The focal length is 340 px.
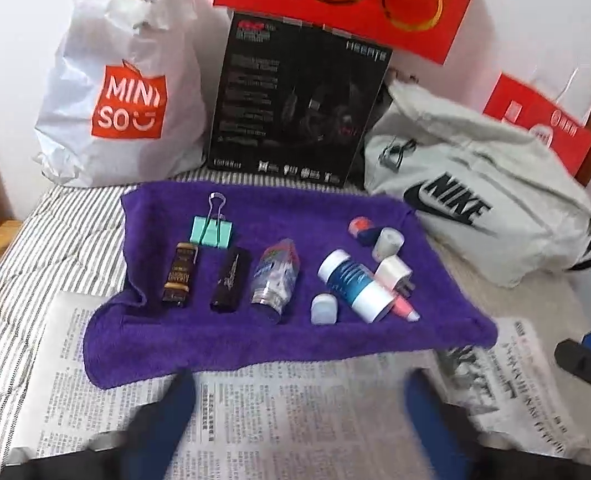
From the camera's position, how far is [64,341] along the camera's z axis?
0.23 metres

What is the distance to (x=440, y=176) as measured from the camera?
439 mm

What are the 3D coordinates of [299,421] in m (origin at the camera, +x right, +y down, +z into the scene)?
(0.003, 0.137, 0.231)

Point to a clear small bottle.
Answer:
(275,279)

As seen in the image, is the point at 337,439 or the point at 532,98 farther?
the point at 532,98

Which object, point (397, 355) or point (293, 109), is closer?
point (397, 355)

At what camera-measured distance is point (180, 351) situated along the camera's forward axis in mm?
233

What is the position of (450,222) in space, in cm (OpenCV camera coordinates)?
(21.6, -2.9, 44.3)

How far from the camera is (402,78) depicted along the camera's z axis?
462mm

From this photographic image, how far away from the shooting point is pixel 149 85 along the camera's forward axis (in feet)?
1.03

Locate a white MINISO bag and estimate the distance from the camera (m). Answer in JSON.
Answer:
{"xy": [122, 82], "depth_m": 0.313}

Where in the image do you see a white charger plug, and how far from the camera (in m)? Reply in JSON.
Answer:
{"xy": [392, 272], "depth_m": 0.351}

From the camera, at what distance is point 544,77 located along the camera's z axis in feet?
1.61

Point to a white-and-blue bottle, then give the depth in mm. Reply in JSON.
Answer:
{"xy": [356, 285], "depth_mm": 313}

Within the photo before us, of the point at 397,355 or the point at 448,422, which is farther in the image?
the point at 397,355

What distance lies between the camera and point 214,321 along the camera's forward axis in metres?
0.28

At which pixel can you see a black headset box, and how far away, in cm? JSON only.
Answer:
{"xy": [294, 104], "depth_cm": 43.5}

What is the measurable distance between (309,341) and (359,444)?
0.09 metres

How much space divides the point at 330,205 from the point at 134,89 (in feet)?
0.91

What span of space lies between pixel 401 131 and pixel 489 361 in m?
0.33

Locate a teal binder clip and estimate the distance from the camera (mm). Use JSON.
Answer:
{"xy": [213, 230], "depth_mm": 353}

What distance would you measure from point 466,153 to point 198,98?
1.220 ft

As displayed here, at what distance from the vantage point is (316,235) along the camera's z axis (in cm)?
41.1
